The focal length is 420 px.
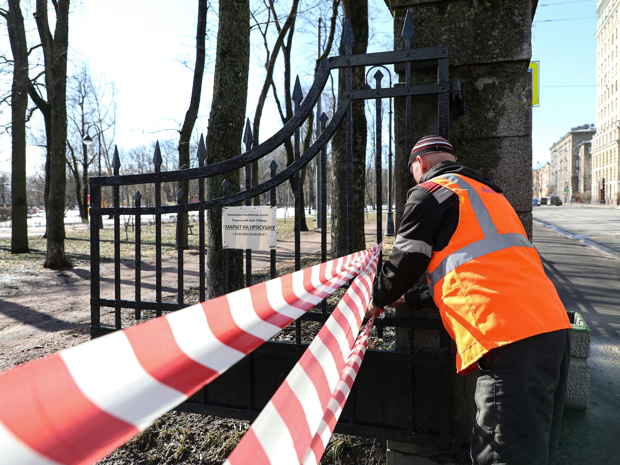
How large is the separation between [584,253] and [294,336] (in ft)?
40.0

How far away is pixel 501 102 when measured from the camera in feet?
9.58

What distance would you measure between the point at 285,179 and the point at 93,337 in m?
2.21

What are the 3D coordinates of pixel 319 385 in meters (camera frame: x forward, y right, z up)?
(1.14, 0.03, -0.41)

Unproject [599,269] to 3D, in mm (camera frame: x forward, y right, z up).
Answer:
(10192, 7150, -914)

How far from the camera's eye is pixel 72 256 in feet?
49.6

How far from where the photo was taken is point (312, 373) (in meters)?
1.13

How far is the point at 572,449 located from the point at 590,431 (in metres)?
0.36

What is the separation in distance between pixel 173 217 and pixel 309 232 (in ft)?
86.9

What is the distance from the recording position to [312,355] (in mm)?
1199

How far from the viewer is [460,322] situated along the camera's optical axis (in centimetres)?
201

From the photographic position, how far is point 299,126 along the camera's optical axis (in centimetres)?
302

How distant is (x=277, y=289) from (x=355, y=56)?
223cm

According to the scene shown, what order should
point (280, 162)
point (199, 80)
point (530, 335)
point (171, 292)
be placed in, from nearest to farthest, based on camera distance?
point (530, 335) → point (171, 292) → point (199, 80) → point (280, 162)

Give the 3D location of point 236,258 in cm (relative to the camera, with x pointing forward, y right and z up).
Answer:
(529, -91, -33)

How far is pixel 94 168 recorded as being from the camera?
41.8m

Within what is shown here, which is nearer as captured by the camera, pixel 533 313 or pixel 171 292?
pixel 533 313

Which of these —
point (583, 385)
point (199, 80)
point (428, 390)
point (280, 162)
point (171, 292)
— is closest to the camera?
point (428, 390)

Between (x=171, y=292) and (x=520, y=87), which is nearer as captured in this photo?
(x=520, y=87)

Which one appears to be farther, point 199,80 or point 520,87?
point 199,80

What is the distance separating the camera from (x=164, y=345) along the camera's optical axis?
73 cm

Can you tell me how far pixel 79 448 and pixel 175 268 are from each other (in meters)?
12.2

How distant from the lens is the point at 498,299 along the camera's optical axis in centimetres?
188
